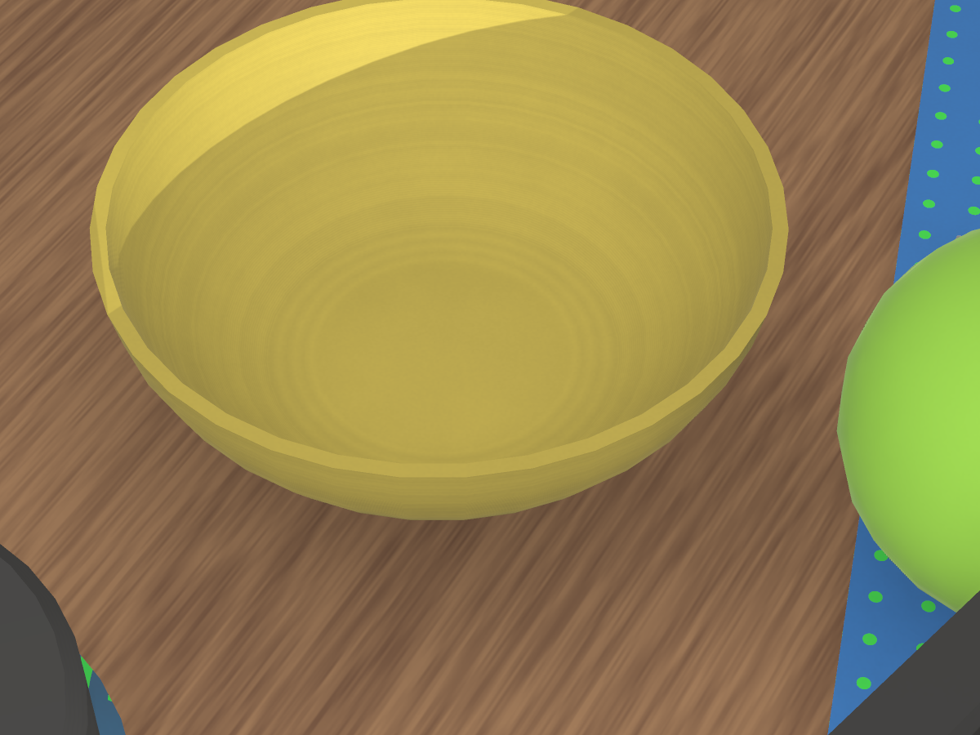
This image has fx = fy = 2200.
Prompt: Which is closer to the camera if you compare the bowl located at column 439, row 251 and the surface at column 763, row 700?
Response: the surface at column 763, row 700

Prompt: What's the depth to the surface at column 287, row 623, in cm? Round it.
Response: 41 centimeters

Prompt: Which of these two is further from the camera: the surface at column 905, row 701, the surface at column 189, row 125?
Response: the surface at column 189, row 125

